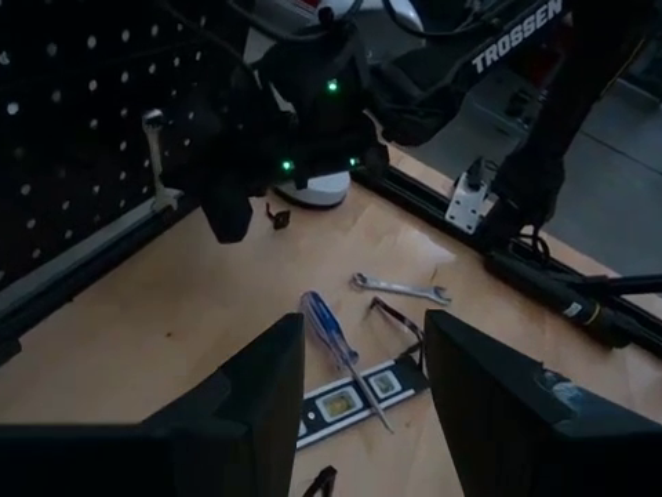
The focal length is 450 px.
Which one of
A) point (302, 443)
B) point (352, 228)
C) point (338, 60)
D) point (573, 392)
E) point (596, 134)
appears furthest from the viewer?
point (596, 134)

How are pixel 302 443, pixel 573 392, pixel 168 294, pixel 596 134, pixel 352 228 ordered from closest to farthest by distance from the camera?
1. pixel 573 392
2. pixel 302 443
3. pixel 168 294
4. pixel 352 228
5. pixel 596 134

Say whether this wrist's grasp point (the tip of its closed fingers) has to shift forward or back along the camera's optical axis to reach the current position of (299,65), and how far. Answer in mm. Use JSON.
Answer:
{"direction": "forward", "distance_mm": 225}

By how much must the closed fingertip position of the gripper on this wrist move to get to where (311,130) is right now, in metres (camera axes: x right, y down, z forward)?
(-0.025, -0.118, 0.260)

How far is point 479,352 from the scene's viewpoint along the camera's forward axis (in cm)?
8.0

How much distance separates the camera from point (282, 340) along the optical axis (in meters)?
0.09

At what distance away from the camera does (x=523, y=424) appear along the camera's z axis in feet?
0.21

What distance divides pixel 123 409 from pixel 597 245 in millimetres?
2971

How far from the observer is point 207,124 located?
50.6cm

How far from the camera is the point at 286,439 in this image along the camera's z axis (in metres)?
0.08

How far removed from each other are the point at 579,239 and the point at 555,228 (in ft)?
0.58

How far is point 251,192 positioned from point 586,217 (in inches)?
121.86

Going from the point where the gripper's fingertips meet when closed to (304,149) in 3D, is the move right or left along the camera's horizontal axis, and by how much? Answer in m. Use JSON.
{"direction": "left", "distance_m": 0.032}

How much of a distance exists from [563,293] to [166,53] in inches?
23.49

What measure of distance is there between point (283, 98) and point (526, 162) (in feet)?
1.31

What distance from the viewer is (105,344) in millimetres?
385

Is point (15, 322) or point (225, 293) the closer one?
point (15, 322)

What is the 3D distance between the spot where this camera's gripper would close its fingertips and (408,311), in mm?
458

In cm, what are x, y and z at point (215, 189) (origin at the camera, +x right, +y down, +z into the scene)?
(-9.3, -4.7, 35.9)

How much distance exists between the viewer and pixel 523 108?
3.38 metres

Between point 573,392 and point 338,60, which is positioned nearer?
point 573,392

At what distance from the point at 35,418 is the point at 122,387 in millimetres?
63

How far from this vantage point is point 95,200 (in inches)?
15.57

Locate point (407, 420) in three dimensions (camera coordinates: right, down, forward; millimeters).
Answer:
(75, 170, 440)

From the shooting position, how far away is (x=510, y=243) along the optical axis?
70.6 cm

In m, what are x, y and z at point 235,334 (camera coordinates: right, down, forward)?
(-0.095, 0.085, 0.440)

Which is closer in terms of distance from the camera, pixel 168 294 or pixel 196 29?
pixel 196 29
